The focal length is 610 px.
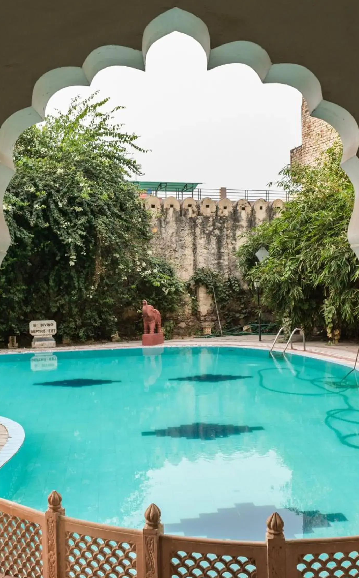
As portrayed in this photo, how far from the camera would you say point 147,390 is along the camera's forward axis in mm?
11086

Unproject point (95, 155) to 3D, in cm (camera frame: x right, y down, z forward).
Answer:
(-215, -344, 1603)

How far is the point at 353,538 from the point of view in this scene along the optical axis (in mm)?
2888

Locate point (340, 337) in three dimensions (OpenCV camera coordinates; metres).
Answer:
(4.18, 1.25, 15.73)

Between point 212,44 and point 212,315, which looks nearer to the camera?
point 212,44

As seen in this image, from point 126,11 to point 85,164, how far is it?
1406cm

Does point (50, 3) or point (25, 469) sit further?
point (25, 469)

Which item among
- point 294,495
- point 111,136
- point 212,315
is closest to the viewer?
point 294,495

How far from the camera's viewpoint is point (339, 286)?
13.4 m

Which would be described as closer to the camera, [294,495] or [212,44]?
[212,44]

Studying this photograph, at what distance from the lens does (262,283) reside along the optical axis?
52.4 feet

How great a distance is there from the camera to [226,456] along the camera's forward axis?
23.6 ft

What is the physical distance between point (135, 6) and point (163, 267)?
16.2 metres

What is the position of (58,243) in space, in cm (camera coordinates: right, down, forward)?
(-309, -116, 1574)

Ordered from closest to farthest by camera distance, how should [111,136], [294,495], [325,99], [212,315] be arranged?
[325,99] < [294,495] < [111,136] < [212,315]

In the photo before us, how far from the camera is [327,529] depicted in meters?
5.14

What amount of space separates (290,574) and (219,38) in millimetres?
2418

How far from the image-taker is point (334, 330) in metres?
15.0

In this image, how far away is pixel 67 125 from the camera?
53.2ft

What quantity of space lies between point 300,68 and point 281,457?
5.79 meters

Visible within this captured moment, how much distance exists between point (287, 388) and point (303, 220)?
5448mm

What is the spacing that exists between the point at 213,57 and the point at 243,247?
16471 mm

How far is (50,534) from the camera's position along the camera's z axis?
3343 millimetres
